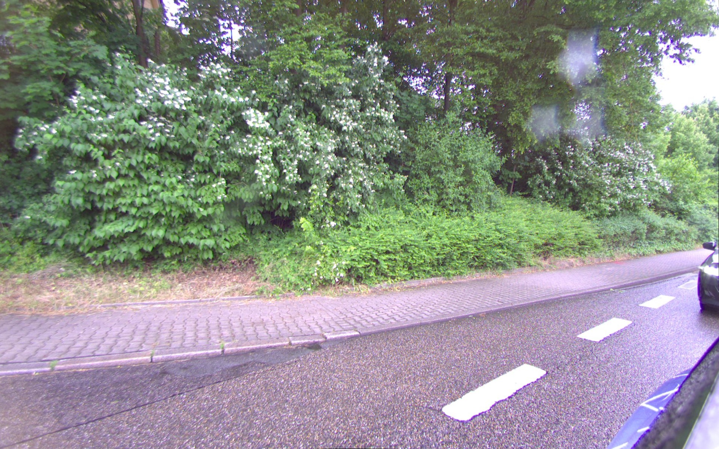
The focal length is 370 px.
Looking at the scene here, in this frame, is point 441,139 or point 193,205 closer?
point 193,205

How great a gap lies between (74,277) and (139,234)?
1197 millimetres

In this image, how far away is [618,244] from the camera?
42.6ft

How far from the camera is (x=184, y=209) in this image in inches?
242

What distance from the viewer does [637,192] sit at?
13580 millimetres

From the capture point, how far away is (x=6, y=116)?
6968mm

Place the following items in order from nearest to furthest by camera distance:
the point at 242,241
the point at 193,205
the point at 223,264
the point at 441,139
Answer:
1. the point at 193,205
2. the point at 223,264
3. the point at 242,241
4. the point at 441,139

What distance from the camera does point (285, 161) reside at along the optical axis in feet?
21.8

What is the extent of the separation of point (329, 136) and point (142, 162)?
10.3 ft

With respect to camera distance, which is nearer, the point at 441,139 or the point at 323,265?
the point at 323,265

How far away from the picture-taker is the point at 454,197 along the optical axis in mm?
9246

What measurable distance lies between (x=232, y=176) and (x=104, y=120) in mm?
2047

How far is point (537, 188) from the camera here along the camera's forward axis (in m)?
13.0

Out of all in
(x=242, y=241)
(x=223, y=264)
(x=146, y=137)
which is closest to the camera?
(x=146, y=137)

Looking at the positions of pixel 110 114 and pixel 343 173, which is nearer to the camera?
pixel 110 114

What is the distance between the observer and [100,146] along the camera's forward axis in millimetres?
5702

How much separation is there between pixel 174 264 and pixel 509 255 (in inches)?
285

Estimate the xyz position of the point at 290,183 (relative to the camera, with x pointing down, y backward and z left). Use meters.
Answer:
(-0.67, -6.96, 1.21)

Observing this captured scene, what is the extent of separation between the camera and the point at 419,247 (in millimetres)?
7773

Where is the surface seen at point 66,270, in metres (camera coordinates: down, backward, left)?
(0.80, -6.14, 4.75)

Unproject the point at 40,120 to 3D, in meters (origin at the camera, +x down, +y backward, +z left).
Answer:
(-1.64, -6.32, 5.35)

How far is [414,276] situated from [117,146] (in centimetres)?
583

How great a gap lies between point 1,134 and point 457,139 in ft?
32.7
